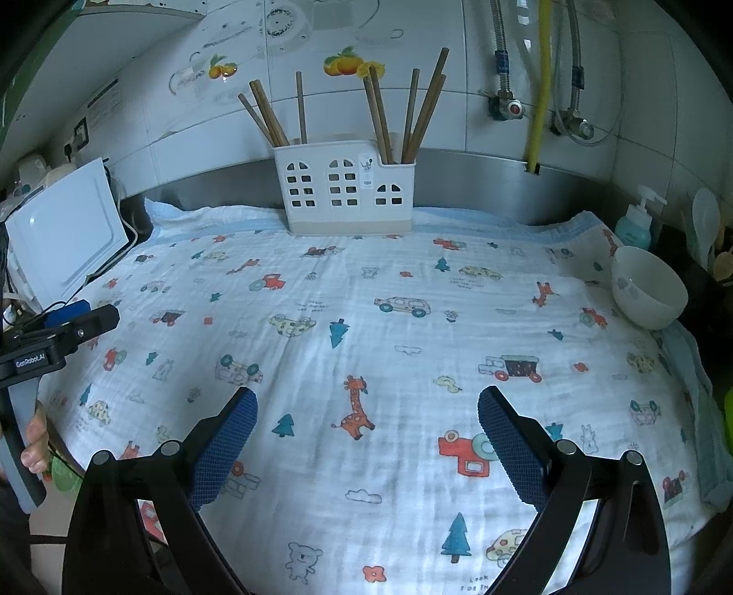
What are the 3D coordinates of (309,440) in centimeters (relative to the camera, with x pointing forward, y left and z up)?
(17.8, 3.9, -8.9)

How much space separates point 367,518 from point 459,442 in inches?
3.12

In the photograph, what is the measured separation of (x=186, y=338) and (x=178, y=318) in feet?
0.147

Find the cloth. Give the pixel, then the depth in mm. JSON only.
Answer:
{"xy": [390, 330], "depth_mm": 254}

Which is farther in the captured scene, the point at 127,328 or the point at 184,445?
the point at 127,328

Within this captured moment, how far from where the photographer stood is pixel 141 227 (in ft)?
1.769

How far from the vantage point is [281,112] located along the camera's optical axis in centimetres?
38.6

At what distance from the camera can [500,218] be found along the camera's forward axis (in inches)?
17.15

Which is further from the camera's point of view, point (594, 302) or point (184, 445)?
point (594, 302)

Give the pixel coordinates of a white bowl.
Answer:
[648, 288]

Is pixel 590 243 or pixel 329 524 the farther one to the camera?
pixel 590 243

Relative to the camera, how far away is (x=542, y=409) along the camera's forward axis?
177 mm

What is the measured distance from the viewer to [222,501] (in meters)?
0.138

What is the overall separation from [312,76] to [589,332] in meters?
0.536

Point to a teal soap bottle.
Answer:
(634, 226)

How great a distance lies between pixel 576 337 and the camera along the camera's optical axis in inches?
8.92

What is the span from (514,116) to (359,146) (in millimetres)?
233

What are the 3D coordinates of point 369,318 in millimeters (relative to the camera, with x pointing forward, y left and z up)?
(266, -4, -7)

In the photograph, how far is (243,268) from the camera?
1.153 ft

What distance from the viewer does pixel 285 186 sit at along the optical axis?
364mm
